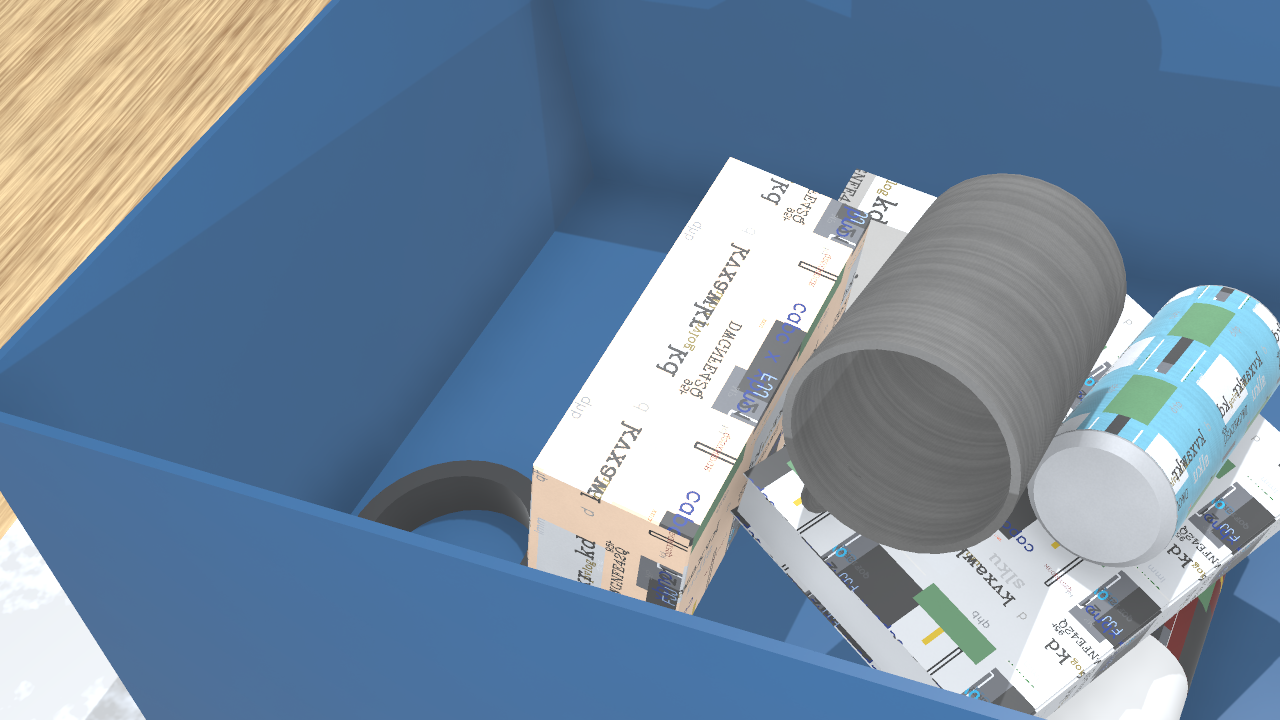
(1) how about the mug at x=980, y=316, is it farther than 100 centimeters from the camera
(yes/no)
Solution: no
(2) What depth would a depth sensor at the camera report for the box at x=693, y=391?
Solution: 62.4 centimeters
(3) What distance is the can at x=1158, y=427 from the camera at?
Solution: 60.2 centimeters
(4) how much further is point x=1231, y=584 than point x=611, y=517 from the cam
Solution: 12.7 centimeters
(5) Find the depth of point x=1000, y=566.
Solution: 62.0 centimeters
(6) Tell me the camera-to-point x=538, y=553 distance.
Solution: 64.2 centimeters
